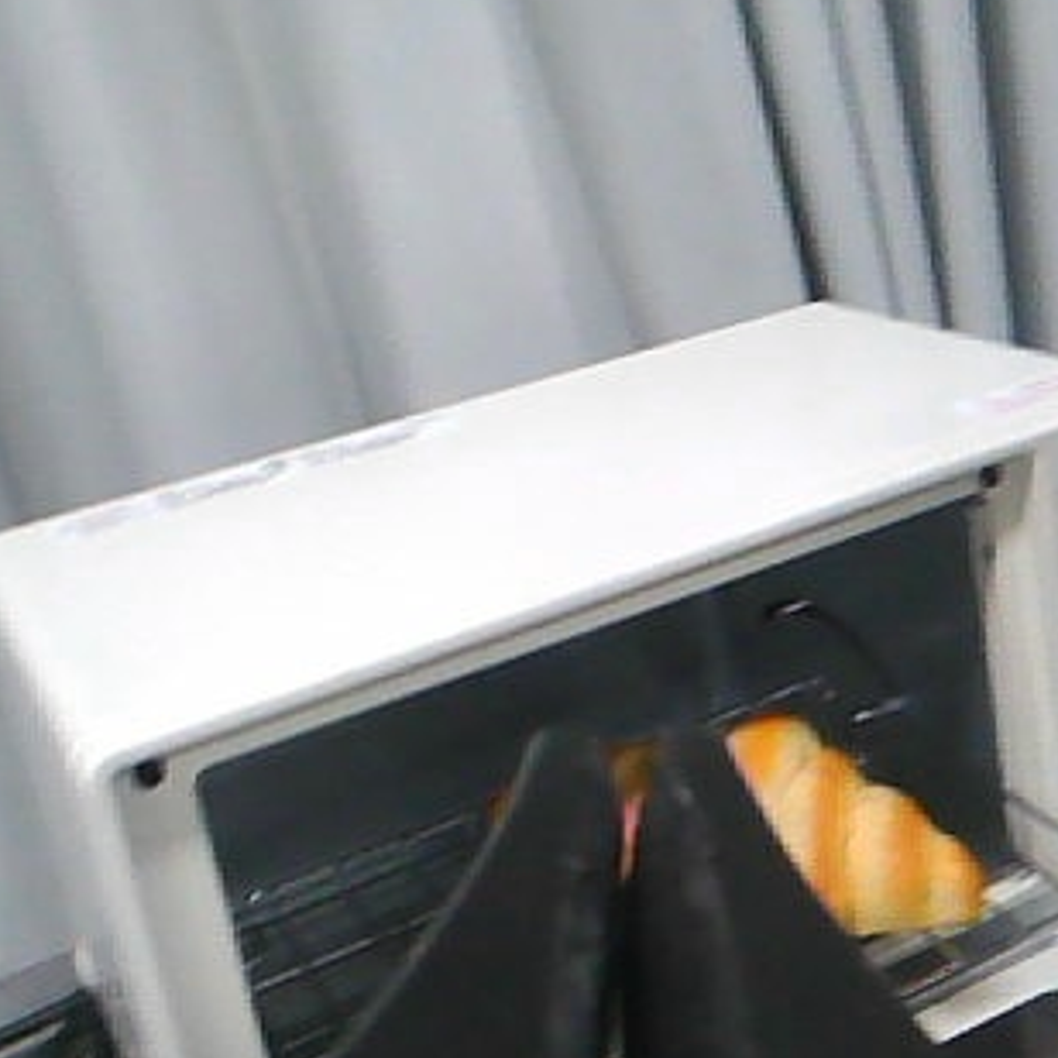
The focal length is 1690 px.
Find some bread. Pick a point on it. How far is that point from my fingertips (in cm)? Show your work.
Where the fingertips would meet: pixel (621, 853), depth: about 11.6 cm
Bread: pixel (887, 870), depth: about 49.6 cm
Ahead = object depth - fingertip depth = 49.6 - 11.6 = 38.0 cm
Right of the fingertips: about 7.6 cm
Down from the fingertips: about 11.3 cm
Distance = sqrt(ahead^2 + right^2 + down^2) = sqrt(38.0^2 + 7.6^2 + 11.3^2) = 40.4 cm
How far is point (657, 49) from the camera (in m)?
0.778
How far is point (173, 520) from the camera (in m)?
0.560
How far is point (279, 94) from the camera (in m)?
0.714
